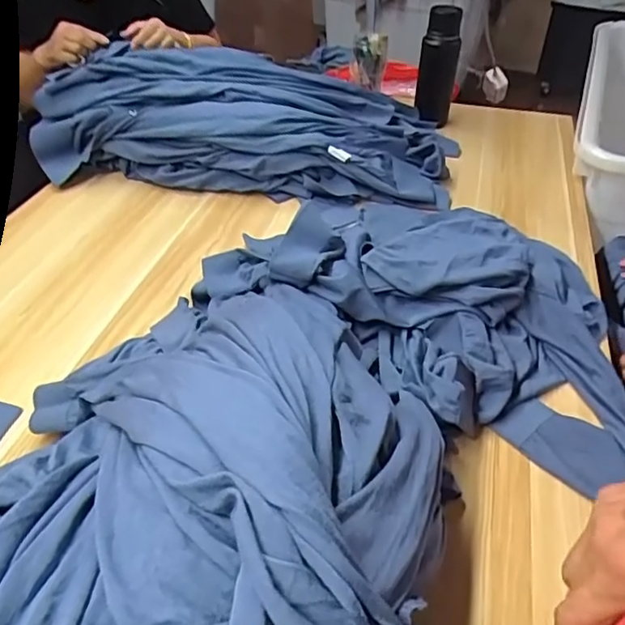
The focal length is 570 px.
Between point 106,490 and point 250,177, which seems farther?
point 250,177

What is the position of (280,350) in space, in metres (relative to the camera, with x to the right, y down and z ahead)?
(-0.029, 0.035, 0.526)

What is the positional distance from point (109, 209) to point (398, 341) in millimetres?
620

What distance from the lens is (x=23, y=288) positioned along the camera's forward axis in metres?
0.840

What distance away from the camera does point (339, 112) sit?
3.485ft

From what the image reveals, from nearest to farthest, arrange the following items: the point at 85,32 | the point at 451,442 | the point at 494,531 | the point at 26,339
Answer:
the point at 494,531 < the point at 451,442 < the point at 26,339 < the point at 85,32

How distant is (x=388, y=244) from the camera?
2.669 feet

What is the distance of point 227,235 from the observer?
0.981 metres

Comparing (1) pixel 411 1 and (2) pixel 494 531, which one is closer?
(2) pixel 494 531

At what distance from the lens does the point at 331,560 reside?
0.380 m

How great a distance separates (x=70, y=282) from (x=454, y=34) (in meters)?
0.870

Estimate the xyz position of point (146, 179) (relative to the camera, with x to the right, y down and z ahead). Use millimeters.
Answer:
(-306, -246, 1059)

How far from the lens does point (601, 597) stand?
284 millimetres

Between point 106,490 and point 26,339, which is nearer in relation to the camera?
point 106,490

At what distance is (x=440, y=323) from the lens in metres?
0.748

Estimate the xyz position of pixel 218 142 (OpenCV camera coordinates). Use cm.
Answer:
(-16.4, -29.7, 100.3)

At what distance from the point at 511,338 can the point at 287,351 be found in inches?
14.47

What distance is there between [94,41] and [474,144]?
2.839 feet

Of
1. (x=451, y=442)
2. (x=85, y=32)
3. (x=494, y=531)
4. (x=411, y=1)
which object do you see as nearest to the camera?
(x=494, y=531)

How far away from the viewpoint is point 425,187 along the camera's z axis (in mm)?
1031

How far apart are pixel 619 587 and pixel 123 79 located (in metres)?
1.049

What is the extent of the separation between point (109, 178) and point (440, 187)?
0.615 m

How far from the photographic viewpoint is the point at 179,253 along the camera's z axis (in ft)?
3.101
